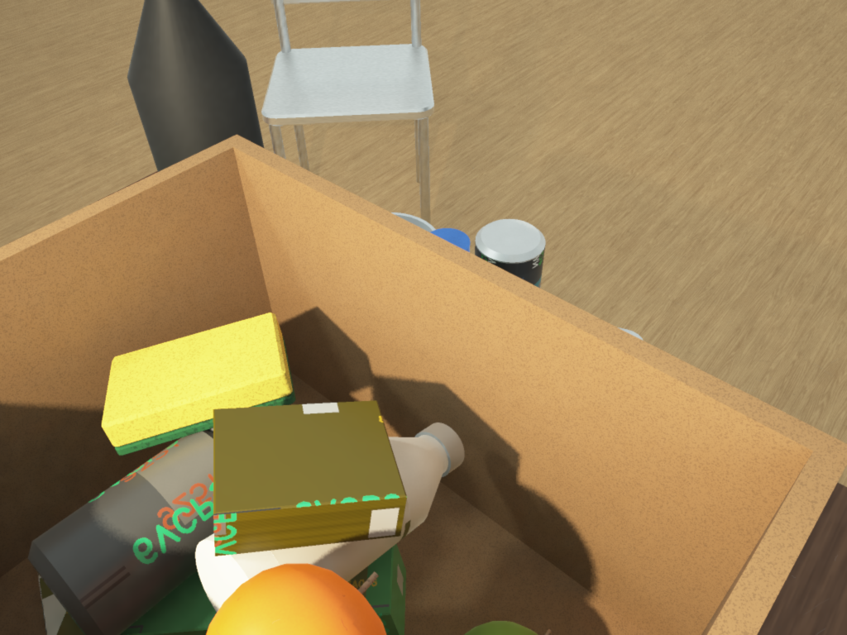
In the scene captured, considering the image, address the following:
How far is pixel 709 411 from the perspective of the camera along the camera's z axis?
0.994 feet

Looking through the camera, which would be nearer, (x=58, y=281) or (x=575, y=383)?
(x=575, y=383)

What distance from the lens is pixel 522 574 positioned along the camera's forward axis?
469 mm

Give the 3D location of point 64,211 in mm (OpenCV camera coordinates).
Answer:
(-1171, -346, 2268)

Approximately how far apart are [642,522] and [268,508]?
20.5 cm

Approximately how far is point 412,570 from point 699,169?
2215 millimetres

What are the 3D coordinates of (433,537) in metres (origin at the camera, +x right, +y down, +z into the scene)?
(0.007, 0.155, 0.490)

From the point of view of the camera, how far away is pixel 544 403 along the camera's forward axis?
1.250 ft

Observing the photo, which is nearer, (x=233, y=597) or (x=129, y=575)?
(x=233, y=597)

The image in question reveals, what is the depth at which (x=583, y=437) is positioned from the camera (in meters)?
0.374

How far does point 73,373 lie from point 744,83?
9.822ft

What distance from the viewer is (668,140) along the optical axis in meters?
2.505

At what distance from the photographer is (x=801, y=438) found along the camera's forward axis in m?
0.281

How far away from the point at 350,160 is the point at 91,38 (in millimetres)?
1770

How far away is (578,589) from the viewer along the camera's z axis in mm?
460

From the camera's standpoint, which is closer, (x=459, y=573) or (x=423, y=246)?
(x=423, y=246)

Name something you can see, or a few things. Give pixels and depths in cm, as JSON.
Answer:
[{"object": "jar", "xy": [131, 539], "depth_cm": 35.3}, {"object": "box", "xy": [303, 477], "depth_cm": 31.3}]

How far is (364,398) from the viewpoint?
534 millimetres
